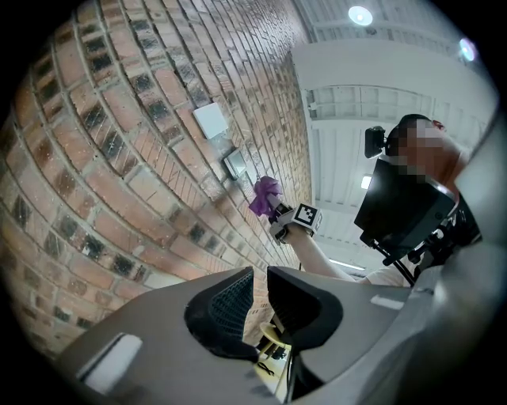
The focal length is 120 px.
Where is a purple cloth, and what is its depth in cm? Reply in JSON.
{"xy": [266, 186], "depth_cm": 42.4}
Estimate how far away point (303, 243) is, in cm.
32.6
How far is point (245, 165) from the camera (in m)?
0.444
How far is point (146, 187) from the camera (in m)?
0.209
